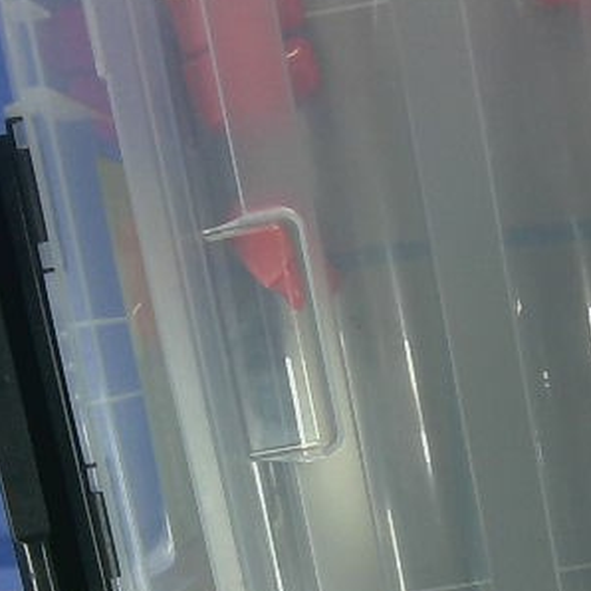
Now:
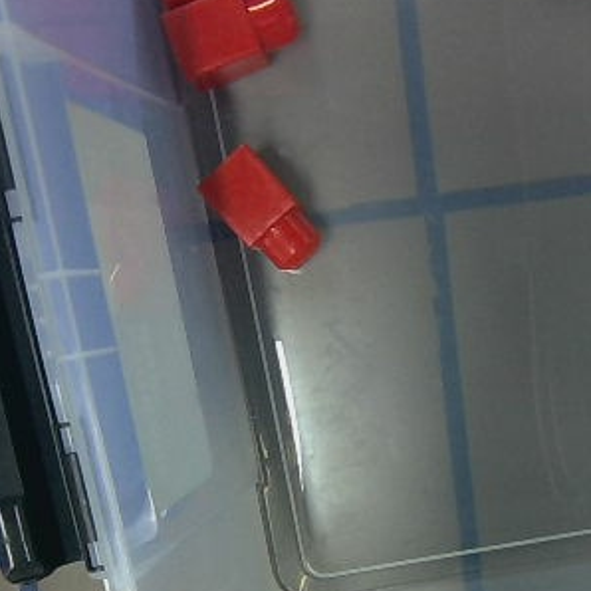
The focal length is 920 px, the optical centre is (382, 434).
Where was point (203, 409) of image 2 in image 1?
[219, 445]
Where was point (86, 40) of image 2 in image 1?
[114, 96]
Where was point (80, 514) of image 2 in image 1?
[104, 551]
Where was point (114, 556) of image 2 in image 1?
[135, 590]
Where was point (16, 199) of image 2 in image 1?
[49, 251]
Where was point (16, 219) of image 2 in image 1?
[49, 270]
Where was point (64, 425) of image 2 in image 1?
[90, 466]
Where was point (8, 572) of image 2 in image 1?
out of view
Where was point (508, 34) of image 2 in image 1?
[517, 86]
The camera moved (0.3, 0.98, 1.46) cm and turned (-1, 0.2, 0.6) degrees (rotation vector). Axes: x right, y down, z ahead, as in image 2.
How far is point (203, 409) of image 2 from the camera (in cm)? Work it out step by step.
Same point in image 1: (219, 445)
Lens distortion: small
Corrected for the turn = (219, 445) rotated by (1, -0.2, -0.6) degrees = (216, 431)
Shift in y = 431 - 409 = 22 px
Pixels from centre = 431 - 434 = -3 px
Depth = (focal length * move down - pixels from centre * move ahead) / shift = (920 * 0.98 - (-3) * 1.46) / 22 = (901.6 - (-4.38)) / 22 = 905.98 / 22 = 41.2 cm
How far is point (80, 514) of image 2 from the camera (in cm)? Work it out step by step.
Same point in image 1: (104, 551)
Lens distortion: small
Corrected for the turn = (104, 551) rotated by (1, -0.2, -0.6) degrees = (102, 538)
Shift in y = 538 - 514 = 24 px
Pixels from centre = 538 - 434 = 104 px
Depth = (focal length * move down - pixels from centre * move ahead) / shift = (920 * 0.98 - 104 * 1.46) / 24 = (901.6 - 151.84) / 24 = 749.76 / 24 = 31.2 cm
